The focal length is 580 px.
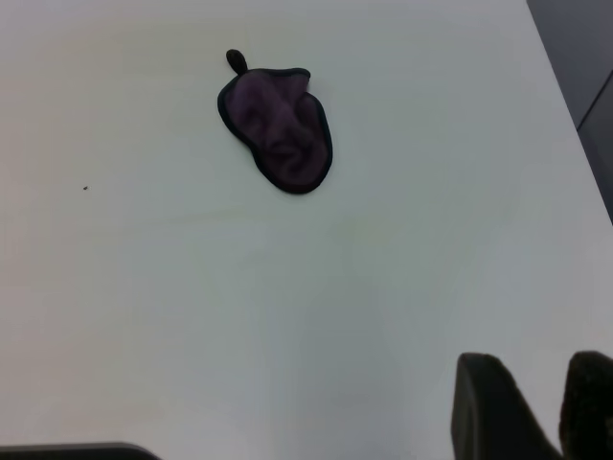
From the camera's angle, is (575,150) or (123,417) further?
(575,150)

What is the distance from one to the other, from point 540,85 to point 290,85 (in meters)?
0.298

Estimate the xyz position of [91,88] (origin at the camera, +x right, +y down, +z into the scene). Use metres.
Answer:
(-0.231, -0.162, 0.648)

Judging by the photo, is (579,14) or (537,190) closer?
(537,190)

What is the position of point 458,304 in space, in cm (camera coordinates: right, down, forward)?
(14.3, 6.3, 53.3)

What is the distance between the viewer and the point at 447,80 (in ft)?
2.261

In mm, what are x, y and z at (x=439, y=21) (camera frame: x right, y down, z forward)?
(175, -271, 744)

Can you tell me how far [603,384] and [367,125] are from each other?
0.552 m

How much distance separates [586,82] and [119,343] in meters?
1.084

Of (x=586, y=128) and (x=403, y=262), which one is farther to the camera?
(x=586, y=128)

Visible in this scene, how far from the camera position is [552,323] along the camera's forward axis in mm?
529

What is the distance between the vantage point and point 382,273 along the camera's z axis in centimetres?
54.5

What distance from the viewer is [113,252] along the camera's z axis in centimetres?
54.1

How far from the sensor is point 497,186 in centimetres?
60.8

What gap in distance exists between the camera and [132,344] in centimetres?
49.5

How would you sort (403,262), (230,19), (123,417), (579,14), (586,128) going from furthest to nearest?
1. (586,128)
2. (579,14)
3. (230,19)
4. (403,262)
5. (123,417)

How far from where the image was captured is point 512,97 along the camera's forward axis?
26.76 inches

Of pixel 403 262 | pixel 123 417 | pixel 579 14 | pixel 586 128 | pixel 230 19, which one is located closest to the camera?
pixel 123 417

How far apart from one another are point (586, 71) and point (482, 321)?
0.858 meters

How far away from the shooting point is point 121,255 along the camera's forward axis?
53.9 cm

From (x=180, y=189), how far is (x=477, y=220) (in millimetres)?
298

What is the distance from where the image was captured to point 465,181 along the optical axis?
609 millimetres

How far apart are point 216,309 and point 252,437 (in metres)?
0.115
